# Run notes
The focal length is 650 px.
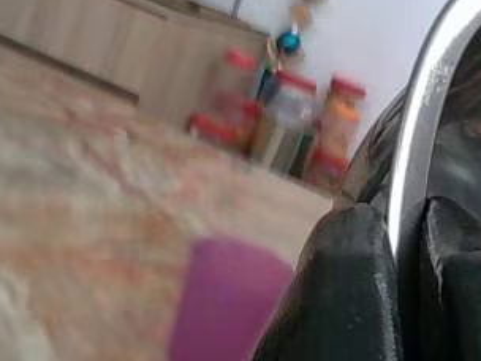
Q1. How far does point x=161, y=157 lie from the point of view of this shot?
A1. 87.2 centimetres

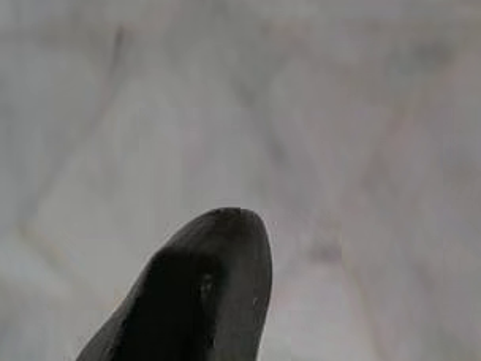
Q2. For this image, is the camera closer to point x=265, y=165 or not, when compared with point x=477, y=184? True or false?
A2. false

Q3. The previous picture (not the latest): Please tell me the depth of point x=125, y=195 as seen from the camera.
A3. 70.2 centimetres

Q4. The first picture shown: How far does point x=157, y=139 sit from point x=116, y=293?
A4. 47.0 centimetres

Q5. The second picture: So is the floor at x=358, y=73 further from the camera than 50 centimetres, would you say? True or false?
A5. true

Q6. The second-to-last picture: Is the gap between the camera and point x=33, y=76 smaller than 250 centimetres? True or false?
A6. true

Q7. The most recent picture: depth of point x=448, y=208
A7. 68.8 centimetres

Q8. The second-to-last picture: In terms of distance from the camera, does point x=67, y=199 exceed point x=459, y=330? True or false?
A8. true

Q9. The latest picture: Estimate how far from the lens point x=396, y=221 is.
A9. 70.5 centimetres

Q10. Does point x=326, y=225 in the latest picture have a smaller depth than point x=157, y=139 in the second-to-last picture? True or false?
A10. true

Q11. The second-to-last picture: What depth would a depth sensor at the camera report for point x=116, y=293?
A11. 49.5 centimetres

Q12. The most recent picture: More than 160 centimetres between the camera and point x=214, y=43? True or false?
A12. false

